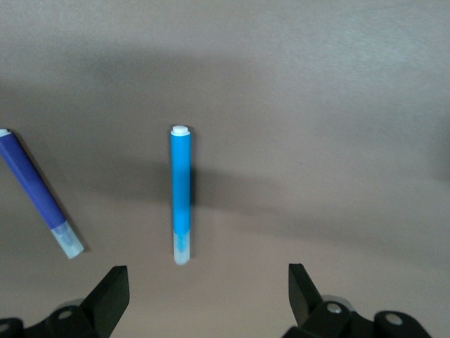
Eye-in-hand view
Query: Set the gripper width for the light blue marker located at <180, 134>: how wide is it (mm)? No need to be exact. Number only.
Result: 15
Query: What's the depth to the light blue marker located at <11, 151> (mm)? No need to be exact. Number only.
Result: 228
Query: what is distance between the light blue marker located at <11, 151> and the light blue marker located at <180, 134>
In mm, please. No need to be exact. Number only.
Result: 147
